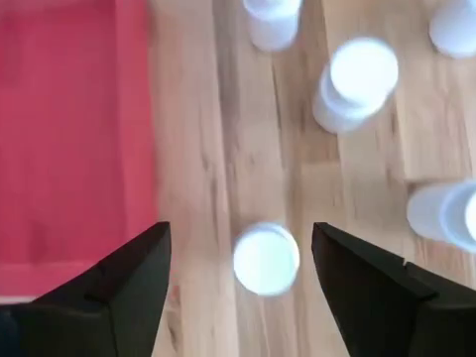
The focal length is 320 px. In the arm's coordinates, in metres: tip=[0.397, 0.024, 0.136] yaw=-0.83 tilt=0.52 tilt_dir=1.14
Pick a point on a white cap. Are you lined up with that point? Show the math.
White cap: at (266, 262)
Spot straight below the gripper: (261, 227)
Gap right in the image ≈ 0.002 m
Gap up in the image ≈ -0.019 m
Image right, in the arm's axes = (cos(yaw), sin(yaw)) = (cos(-0.83), sin(-0.83)) = (0.675, -0.738)
Image up, in the arm's axes = (-sin(yaw), cos(yaw)) = (0.738, 0.675)
Move = gap right × image right + gap up × image up = 0.002 × (0.675, -0.738) + (-0.019) × (0.738, 0.675) = (-0.013, -0.014) m
New position = tip + move = (0.397, 0.024) + (-0.013, -0.014) = (0.384, 0.010) m
Length of the move = √((-0.013)² + (-0.014)²) = 0.019 m
Lined up (within 0.02 m)? 0.019 < 0.02, so yes
